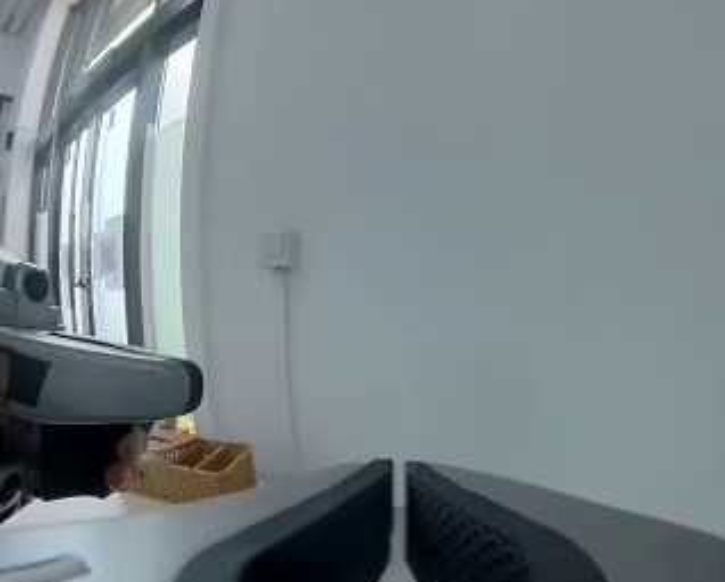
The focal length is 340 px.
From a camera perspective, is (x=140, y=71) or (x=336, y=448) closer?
(x=336, y=448)

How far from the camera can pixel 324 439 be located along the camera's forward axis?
73.7 centimetres

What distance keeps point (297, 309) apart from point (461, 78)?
22.51 inches

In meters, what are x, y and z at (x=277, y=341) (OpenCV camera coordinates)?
(-0.199, 0.115, 0.789)

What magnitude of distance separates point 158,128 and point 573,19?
6.423ft

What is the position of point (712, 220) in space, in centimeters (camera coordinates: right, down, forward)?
(53.2, -11.2, 36.8)

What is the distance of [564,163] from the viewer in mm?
481

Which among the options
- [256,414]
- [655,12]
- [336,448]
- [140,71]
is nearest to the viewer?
[655,12]

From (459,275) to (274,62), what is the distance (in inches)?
27.66

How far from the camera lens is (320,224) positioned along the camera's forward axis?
0.72 metres

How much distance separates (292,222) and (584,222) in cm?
57.9

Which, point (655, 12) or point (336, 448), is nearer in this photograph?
point (655, 12)

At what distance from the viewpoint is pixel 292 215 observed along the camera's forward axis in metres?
0.75

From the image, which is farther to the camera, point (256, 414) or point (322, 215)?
point (256, 414)

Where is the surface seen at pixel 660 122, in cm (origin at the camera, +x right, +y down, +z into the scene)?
(46.6, -27.4, 39.8)

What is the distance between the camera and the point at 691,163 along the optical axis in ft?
1.24

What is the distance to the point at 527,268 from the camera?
0.52m

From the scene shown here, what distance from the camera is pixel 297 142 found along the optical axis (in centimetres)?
74.2

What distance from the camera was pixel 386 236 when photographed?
0.64 metres

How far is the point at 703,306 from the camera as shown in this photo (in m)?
0.38

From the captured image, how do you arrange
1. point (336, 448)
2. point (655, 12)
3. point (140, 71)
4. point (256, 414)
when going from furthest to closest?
point (140, 71) → point (256, 414) → point (336, 448) → point (655, 12)

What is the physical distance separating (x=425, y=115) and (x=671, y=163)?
0.43 meters

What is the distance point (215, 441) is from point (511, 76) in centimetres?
91.8
